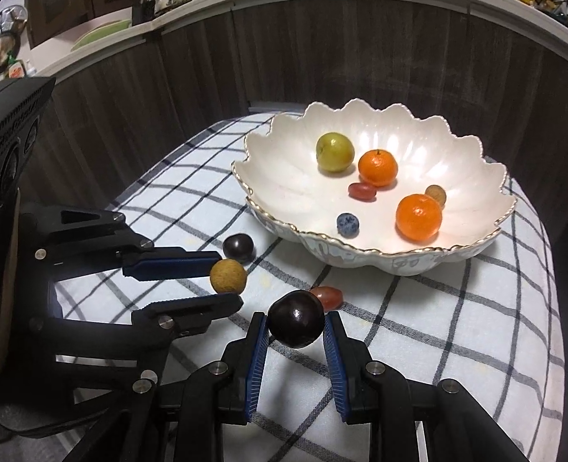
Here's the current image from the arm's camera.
- Which lies at a shorter distance from the camera: the scalloped white bowl near <375, 250> or the spot at <223, 320>?
(a) the spot at <223, 320>
(b) the scalloped white bowl near <375, 250>
- b
- Which lies at a shorter distance from the camera: the glossy dark plum near <296, 324> or the spot at <157, 78>?
(a) the spot at <157, 78>
(b) the glossy dark plum near <296, 324>
- b
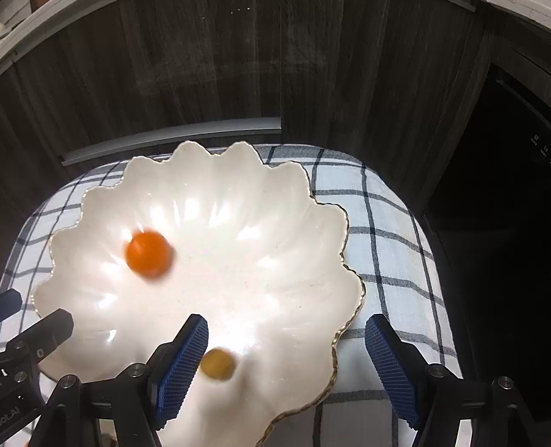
- Which lies at a shorter distance from the camera: the spot at <350, 91> or the spot at <391, 239>?
(a) the spot at <391, 239>
(b) the spot at <350, 91>
- a
- Which lies at a shorter distance from the camera: the spot at <376, 282> or the spot at <321, 116>?
(a) the spot at <376, 282>
(b) the spot at <321, 116>
- a
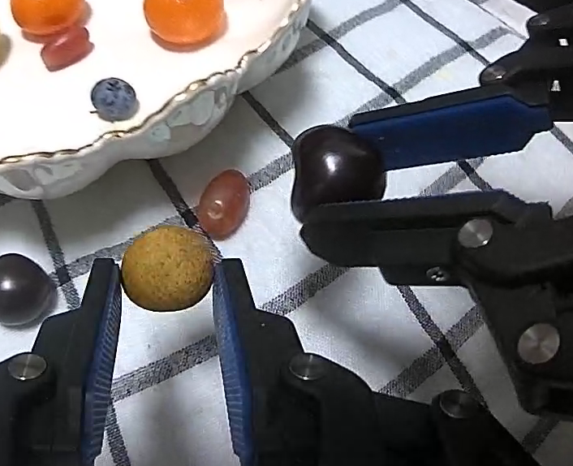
- Which lies at a shorter distance from the camera: the dark cherry near <11, 291> or the grape near <222, 202>?
(a) the grape
(b) the dark cherry
- b
- Which lies at a shorter distance from the camera: the blueberry near <114, 97> or the rough tan fruit near <167, 266>?
(a) the blueberry
(b) the rough tan fruit
- b
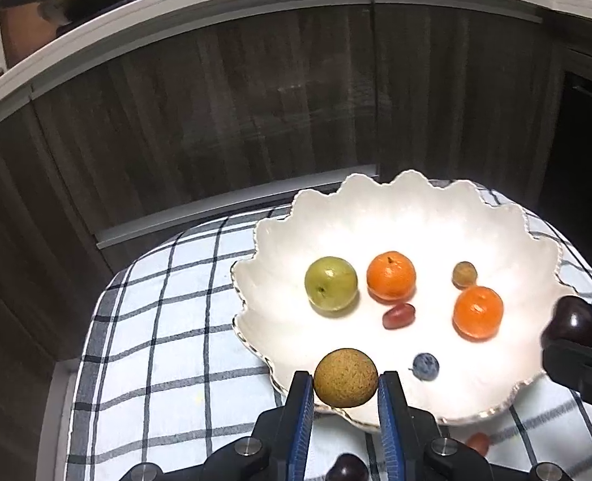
- Which lies at a shorter distance from the camera: the checked cloth near <151, 361> or the spot at <318, 224>?
(a) the spot at <318, 224>
(b) the checked cloth near <151, 361>
- b
- Which lies at a shorter distance from the camera: the dark grape near <346, 472> or the blueberry near <425, 365>?
(a) the blueberry
(b) the dark grape
- b
